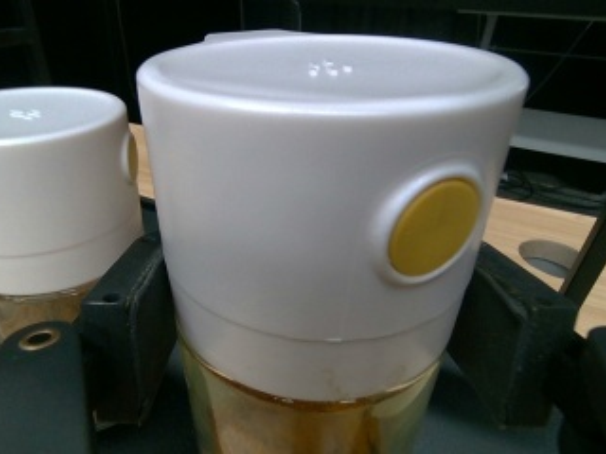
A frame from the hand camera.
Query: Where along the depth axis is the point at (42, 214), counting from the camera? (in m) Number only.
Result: 0.090
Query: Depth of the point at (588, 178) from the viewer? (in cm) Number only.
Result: 176.6
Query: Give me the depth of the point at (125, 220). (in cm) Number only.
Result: 10.5
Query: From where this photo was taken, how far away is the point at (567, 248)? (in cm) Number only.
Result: 29.0
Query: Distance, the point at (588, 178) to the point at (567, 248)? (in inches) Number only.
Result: 70.2
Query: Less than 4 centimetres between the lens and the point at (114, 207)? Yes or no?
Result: no
